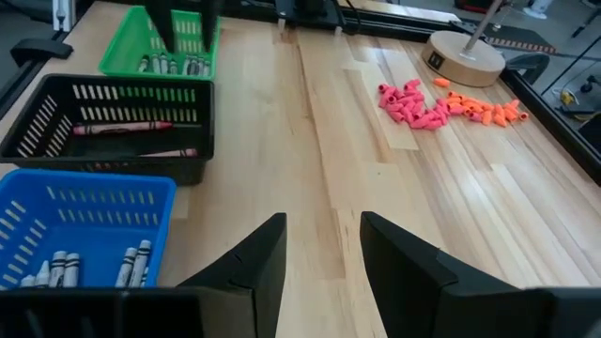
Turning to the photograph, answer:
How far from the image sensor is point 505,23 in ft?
10.549

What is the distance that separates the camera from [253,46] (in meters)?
0.485

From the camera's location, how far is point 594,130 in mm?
1912

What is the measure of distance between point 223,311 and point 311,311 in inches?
8.65

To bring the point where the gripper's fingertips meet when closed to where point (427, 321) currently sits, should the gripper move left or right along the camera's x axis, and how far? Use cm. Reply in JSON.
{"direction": "right", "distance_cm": 1.7}

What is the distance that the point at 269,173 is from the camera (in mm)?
323

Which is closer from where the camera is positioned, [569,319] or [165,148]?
[569,319]

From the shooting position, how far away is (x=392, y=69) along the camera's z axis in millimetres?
519

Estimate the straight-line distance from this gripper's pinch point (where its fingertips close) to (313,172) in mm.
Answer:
226

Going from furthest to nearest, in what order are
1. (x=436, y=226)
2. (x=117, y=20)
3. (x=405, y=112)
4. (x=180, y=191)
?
(x=117, y=20)
(x=405, y=112)
(x=436, y=226)
(x=180, y=191)

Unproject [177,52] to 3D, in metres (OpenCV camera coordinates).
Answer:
(-0.168, -0.165, 0.422)

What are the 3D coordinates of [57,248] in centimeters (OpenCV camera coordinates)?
(-18.5, 6.0, 23.2)

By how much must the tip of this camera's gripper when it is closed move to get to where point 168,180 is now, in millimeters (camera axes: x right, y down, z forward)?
(-108, -11, 118)

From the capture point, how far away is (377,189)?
0.335 metres

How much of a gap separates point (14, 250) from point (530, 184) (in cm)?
52.5

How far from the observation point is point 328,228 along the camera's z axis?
0.291 metres

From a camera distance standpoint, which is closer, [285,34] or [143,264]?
[143,264]

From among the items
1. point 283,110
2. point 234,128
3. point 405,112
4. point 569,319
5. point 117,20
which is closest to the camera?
point 569,319

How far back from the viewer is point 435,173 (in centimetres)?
36.8

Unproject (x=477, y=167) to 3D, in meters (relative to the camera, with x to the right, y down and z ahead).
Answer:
(0.230, -0.004, 0.389)

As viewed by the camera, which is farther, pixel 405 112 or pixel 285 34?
pixel 285 34

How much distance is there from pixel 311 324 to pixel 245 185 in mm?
142

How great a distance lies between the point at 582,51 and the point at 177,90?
13.905ft

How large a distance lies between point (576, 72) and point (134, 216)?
3.702m

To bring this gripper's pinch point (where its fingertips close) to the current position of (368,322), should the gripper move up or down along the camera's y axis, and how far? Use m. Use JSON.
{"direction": "down", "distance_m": 0.102}

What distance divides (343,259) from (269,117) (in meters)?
0.196

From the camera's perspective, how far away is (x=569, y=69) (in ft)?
8.847
